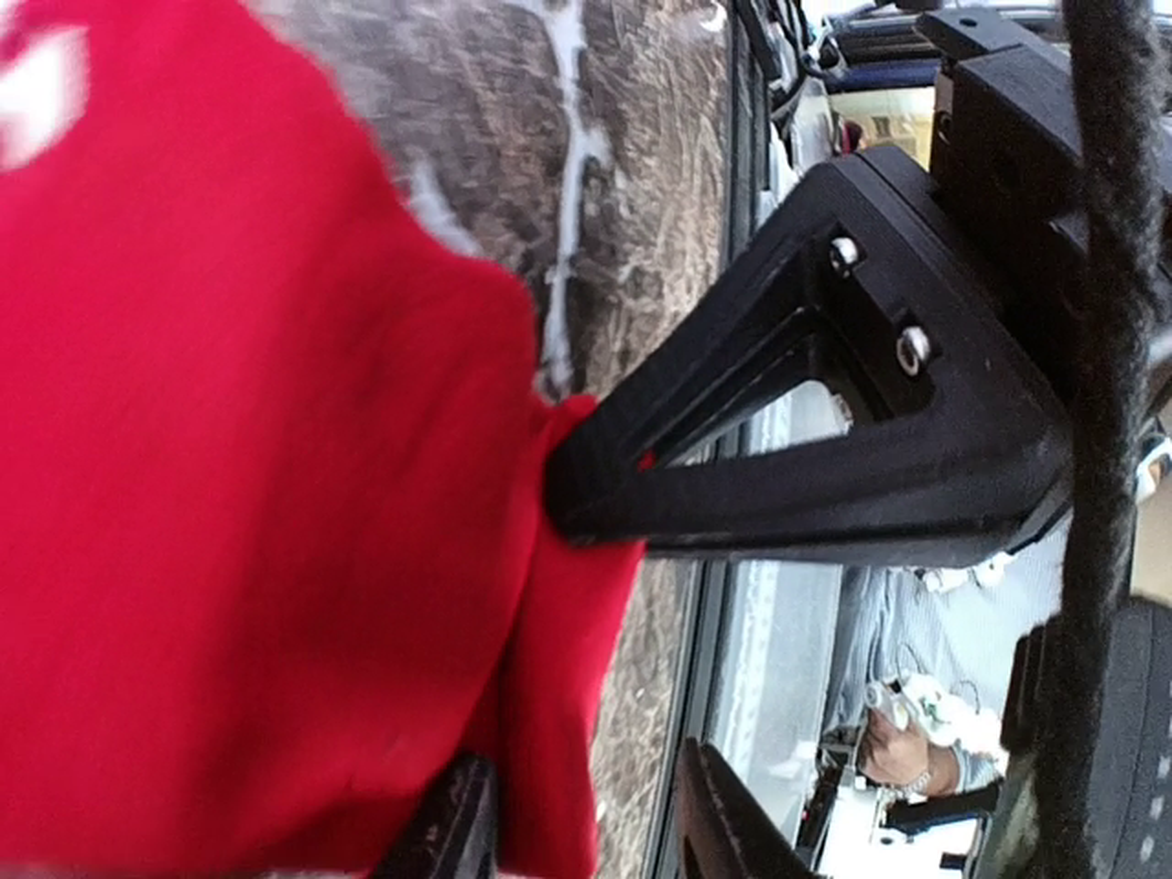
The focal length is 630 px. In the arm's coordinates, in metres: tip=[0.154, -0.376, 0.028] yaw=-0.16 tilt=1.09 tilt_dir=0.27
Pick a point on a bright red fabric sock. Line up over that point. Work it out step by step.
Bright red fabric sock: pixel (290, 581)
Spot straight below the gripper: (584, 769)
Offset right in the picture ≈ -0.036 m
Offset up in the picture ≈ 0.038 m
Picture right, in the arm's axes = (cos(yaw), sin(yaw)) = (cos(-0.16), sin(-0.16)) = (0.987, -0.159)
Picture up, in the arm's axes = (-sin(yaw), cos(yaw)) = (0.159, 0.987)
Move = offset right × picture right + offset up × picture up = -0.036 × (0.987, -0.159) + 0.038 × (0.159, 0.987) = (-0.029, 0.043) m
Goal = tip + move = (0.154, -0.376) + (-0.029, 0.043) = (0.125, -0.333) m
Distance to move = √((-0.029)² + 0.043²) = 0.052 m
Lined up before moving (within 0.02 m)? 0.052 ≥ 0.02, so no
